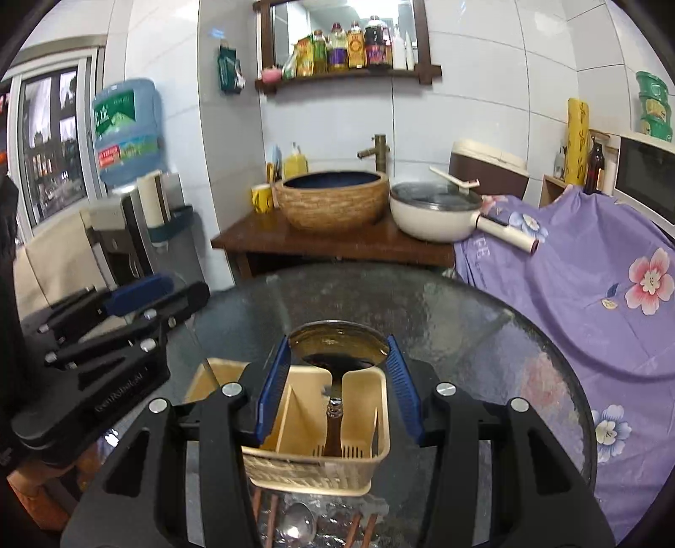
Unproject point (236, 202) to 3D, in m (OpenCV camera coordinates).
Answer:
(-0.410, -0.282, 0.974)

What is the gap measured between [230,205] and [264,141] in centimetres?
38.9

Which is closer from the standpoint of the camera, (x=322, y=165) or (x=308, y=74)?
(x=308, y=74)

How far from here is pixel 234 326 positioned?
0.46 meters

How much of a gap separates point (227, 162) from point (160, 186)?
1.001 feet

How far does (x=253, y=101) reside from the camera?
933 millimetres

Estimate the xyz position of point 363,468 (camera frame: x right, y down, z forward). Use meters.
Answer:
(0.017, 0.126, 0.131)

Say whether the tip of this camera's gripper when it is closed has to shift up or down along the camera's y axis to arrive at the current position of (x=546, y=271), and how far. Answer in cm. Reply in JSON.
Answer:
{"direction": "up", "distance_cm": 3.9}

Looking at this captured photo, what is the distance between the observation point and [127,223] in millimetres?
621

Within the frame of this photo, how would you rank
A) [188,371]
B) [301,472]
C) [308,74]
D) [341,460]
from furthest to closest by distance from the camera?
[308,74], [188,371], [301,472], [341,460]

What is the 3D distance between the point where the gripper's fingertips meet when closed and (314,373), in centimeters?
6.9

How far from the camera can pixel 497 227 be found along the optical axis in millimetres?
571

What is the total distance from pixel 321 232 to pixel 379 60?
0.68m

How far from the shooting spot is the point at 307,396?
0.641 ft

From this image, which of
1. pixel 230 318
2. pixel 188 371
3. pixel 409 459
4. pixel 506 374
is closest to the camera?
pixel 409 459

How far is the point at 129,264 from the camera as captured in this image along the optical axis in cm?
75.1

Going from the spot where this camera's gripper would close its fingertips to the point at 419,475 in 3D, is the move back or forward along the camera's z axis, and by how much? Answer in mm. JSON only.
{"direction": "forward", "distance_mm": 84}

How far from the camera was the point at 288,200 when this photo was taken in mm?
757

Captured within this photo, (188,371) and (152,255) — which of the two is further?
(152,255)

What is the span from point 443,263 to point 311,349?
62.4 centimetres

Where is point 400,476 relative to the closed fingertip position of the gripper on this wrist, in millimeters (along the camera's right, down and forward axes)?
(70, 191, 87)

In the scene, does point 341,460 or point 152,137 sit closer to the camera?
point 341,460

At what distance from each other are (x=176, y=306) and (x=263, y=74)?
1.13 m

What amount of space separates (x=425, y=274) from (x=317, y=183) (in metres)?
0.61

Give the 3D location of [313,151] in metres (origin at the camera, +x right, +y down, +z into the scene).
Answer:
(-0.107, -0.536, 1.062)

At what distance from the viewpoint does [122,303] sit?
0.12 meters

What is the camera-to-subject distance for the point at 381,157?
0.93 m
